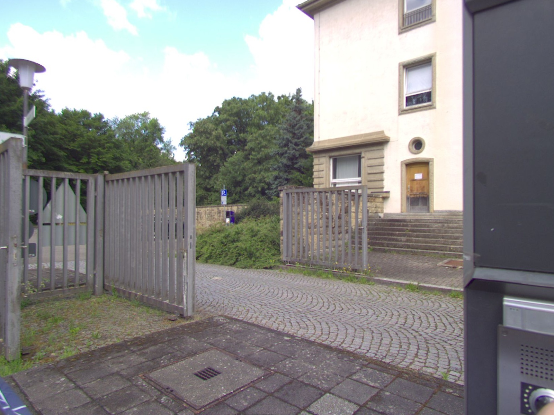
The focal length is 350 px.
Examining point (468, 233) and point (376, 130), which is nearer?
point (468, 233)

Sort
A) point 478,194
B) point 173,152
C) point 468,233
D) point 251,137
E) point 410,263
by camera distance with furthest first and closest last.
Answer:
point 173,152 > point 251,137 > point 478,194 > point 468,233 > point 410,263

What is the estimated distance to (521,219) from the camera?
12.0 meters

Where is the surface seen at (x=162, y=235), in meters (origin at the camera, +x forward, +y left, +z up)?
(5.16, 1.74, -0.41)

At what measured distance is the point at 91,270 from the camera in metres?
9.71

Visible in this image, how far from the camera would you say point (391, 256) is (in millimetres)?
11347

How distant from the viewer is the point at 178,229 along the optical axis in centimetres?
489

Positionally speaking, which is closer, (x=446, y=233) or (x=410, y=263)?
(x=410, y=263)

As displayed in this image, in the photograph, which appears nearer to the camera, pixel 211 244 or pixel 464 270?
pixel 464 270

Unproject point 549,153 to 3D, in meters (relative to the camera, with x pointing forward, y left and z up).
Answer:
(12.00, -9.18, 1.77)

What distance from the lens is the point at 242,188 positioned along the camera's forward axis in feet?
132

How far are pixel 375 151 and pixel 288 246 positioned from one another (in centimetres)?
782

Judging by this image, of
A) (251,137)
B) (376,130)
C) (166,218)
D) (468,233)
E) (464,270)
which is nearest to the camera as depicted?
(166,218)

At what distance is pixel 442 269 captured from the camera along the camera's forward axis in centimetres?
922

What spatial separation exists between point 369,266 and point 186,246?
5532mm

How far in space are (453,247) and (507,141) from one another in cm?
781

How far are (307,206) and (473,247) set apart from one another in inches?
203

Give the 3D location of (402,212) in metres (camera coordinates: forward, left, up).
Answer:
(15.17, -5.41, -0.21)

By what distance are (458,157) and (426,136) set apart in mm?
1544

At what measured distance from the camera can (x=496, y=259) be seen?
32.4 ft

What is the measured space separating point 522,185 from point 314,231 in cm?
816

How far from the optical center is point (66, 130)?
158ft

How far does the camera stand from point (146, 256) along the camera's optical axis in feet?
18.1
